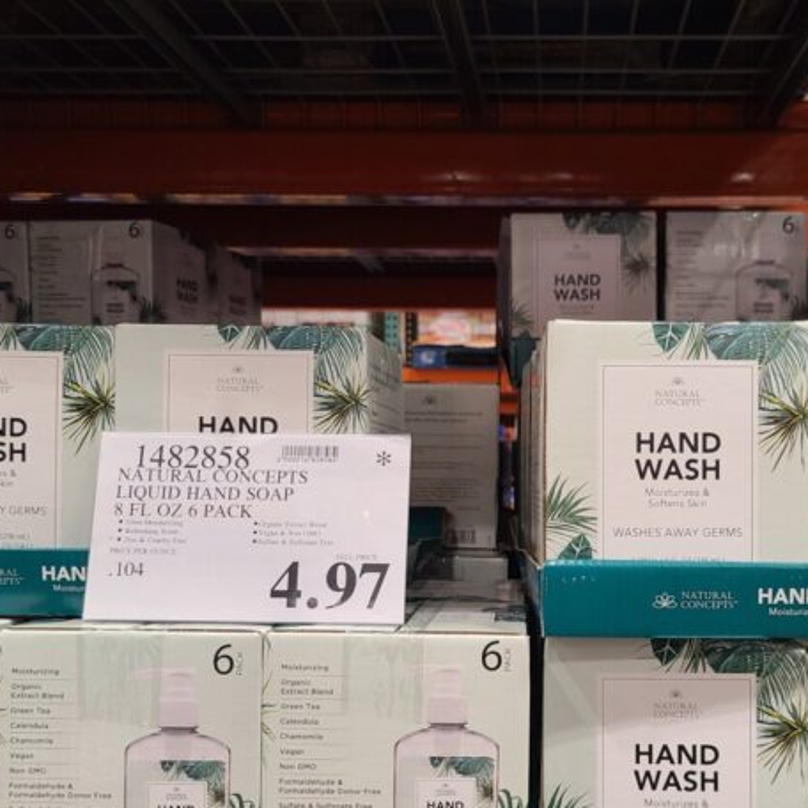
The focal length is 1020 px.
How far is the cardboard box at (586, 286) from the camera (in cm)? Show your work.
Opposite edges: (518, 212), (518, 383)
Actual span ≈ 18.4 cm
Span in the image = 383 - 212 = 171 px
Distance = focal length × actual span / span in the image = 1020 × 18.4 / 171 = 109.8 cm
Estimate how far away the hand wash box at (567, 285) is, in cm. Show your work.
Opposite edges: (519, 212), (519, 385)
Actual span ≈ 18.6 cm
Span in the image = 385 - 212 = 173 px
Distance = focal length × actual span / span in the image = 1020 × 18.6 / 173 = 109.7 cm
